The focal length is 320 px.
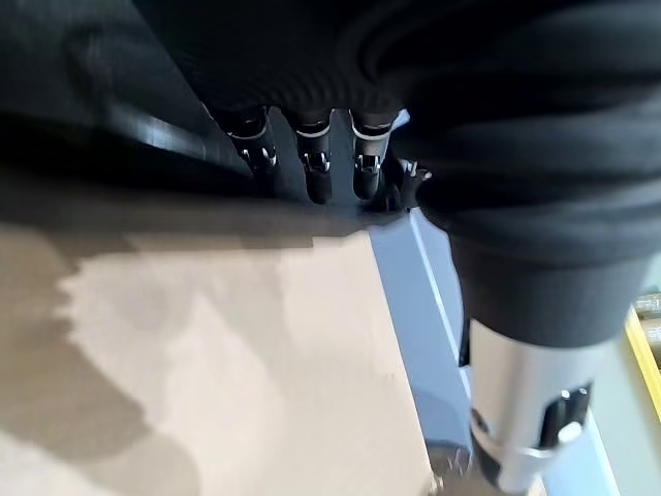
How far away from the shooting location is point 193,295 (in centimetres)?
12.9

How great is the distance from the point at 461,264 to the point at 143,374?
0.353 feet

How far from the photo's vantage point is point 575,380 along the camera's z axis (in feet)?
0.210

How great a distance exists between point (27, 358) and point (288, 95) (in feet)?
0.330

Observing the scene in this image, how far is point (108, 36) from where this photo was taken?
0.118 metres

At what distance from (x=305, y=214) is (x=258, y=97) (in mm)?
104

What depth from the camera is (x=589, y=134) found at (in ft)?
0.144

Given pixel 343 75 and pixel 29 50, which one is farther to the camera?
pixel 29 50

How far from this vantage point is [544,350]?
6.2cm

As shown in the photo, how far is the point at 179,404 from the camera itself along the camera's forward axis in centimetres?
11.6

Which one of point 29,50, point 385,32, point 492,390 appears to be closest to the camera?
point 385,32

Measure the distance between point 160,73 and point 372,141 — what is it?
3.52 inches

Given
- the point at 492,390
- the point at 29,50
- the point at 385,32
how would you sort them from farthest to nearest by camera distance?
the point at 29,50 > the point at 492,390 > the point at 385,32

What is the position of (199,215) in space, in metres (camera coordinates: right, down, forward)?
(-0.059, -0.022, 0.138)

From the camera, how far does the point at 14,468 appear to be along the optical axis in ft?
0.270

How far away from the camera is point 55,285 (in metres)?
0.098

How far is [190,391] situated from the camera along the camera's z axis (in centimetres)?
12.0

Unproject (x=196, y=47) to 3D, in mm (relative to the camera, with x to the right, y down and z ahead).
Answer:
(-28, -44, 65)

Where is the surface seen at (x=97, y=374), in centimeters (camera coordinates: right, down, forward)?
(-7.4, 3.4, 10.1)

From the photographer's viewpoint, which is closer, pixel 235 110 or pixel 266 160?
pixel 235 110

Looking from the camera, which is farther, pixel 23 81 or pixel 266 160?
pixel 266 160

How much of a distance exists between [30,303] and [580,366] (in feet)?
0.457

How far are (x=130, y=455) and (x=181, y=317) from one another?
0.046m
